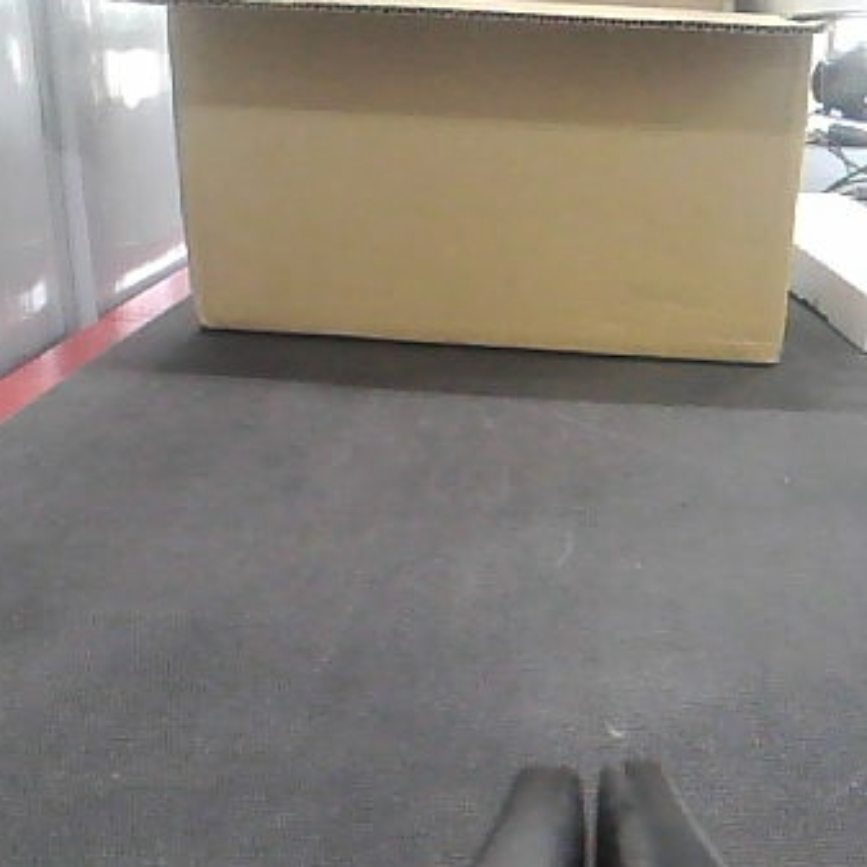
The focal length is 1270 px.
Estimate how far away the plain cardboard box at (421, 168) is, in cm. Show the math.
Physical size: about 44.7 cm
Endpoints: (180, 155), (794, 190)
Size in pixels = sqrt((794 - 180)^2 + (190 - 155)^2) = 615 px
Depth = focal length * physical size / size in pixels = 1270 * 44.7 / 615 = 92.3 cm
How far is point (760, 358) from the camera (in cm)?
97.3
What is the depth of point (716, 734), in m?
0.47
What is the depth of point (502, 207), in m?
0.94
